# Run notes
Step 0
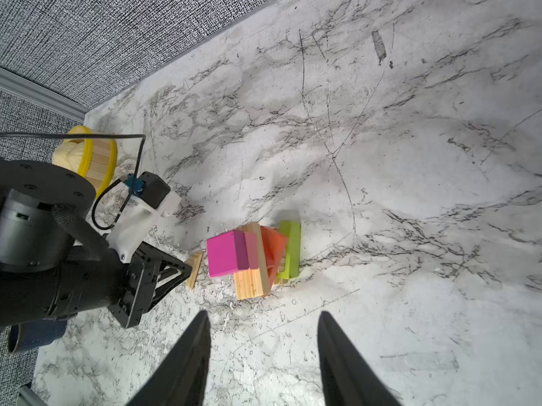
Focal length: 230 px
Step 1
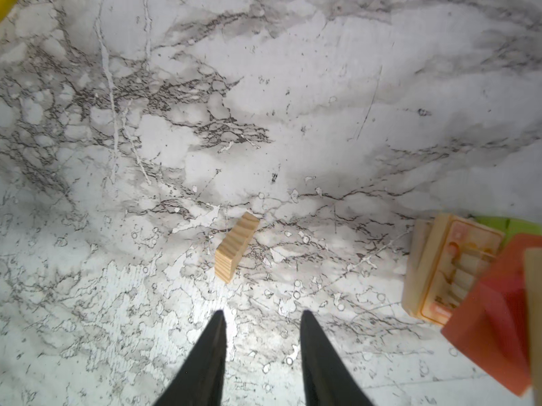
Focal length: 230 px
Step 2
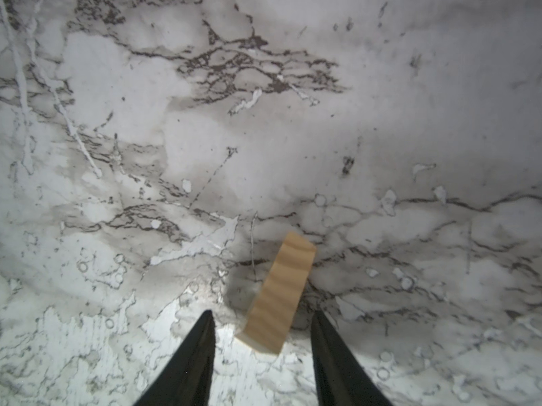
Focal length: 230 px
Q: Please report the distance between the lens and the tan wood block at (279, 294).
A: 8.5 cm
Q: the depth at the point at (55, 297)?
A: 12.0 cm
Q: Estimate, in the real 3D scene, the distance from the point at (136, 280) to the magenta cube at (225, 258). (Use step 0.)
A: 12.3 cm
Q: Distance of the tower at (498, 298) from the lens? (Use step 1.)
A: 9.5 cm
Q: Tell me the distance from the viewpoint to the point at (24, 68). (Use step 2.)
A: 10.4 cm
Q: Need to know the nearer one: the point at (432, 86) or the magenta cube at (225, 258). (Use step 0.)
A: The magenta cube at (225, 258)
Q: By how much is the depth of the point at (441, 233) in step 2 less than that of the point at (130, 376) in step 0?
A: 29.1 cm
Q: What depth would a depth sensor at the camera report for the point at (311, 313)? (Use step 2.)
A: 10.4 cm
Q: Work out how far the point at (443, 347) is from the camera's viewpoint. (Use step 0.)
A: 20.1 cm
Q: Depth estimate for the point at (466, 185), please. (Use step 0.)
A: 21.0 cm
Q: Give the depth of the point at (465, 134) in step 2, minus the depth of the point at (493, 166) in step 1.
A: -7.0 cm
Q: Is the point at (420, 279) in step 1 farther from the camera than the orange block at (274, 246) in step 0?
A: Nope
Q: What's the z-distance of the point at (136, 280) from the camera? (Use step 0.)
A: 23.7 cm
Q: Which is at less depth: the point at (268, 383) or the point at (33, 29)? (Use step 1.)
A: The point at (268, 383)
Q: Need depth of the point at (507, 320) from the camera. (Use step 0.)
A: 18.6 cm
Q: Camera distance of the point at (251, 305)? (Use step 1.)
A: 18.4 cm
